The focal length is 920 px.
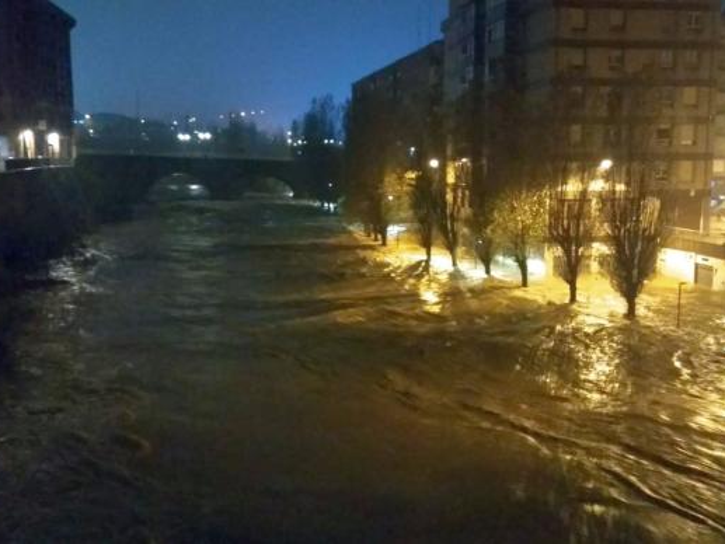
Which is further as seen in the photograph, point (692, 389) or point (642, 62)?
point (642, 62)

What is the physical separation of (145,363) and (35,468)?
26.0 ft

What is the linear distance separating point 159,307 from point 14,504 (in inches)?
734

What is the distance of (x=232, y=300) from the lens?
34571mm

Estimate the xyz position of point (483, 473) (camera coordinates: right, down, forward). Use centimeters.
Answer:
(206, 344, 1575)

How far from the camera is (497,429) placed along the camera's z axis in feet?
60.2

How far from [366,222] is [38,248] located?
21.9 meters

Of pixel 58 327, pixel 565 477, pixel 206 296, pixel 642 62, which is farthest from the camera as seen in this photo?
pixel 642 62

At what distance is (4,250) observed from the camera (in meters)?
41.6

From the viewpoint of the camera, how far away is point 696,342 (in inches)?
1057

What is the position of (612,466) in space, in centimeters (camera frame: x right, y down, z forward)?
(437, 340, 1614)

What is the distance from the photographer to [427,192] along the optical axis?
4585 centimetres

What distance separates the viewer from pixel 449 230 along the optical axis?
4480cm

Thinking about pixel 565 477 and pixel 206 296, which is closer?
pixel 565 477

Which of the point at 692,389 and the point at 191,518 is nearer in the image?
the point at 191,518

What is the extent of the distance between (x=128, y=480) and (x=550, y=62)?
42409mm

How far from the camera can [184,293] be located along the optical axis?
3627cm

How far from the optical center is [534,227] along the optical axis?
116ft

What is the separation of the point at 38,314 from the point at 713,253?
2489cm

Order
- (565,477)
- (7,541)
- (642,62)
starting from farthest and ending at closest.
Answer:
1. (642,62)
2. (565,477)
3. (7,541)

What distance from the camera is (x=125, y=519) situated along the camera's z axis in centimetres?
1367

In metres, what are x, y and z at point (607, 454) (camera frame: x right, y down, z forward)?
(4.46, 3.33, 16.79)

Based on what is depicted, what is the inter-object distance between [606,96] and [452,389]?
108 feet
